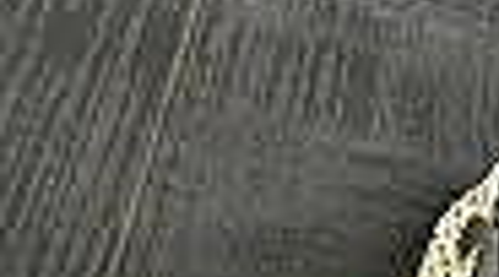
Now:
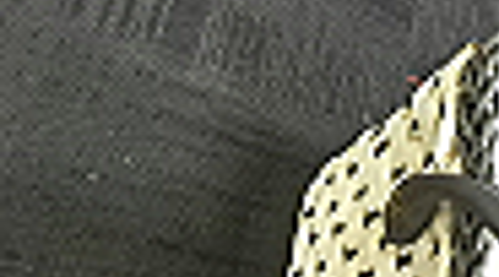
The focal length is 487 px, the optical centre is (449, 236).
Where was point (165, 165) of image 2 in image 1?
[358, 242]
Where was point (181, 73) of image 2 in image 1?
[362, 144]
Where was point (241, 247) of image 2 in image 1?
out of view
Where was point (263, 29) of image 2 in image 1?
[432, 85]
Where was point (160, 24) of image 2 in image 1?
[338, 101]
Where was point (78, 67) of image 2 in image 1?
[274, 158]
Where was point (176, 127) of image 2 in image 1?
[364, 201]
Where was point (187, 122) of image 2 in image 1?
[373, 193]
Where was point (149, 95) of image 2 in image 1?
[337, 172]
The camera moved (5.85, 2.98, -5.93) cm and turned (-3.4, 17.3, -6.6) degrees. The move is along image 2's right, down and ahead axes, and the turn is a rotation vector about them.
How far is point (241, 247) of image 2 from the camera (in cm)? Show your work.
Match in image 1: out of view, so can't triangulate
Depth by eye ≈ 48.9 cm
